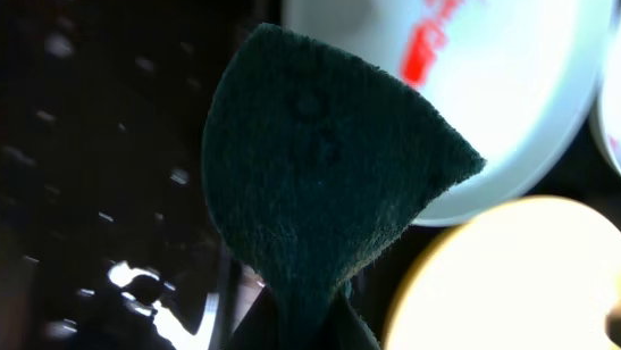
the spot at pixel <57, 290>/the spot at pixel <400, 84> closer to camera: The spot at pixel <400, 84>.
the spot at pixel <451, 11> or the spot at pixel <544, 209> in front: The spot at pixel <451, 11>.
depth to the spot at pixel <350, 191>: 80 mm.
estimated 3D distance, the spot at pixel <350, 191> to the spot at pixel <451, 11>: 148 mm.
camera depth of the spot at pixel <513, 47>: 201 mm.
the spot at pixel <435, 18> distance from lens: 183 mm.
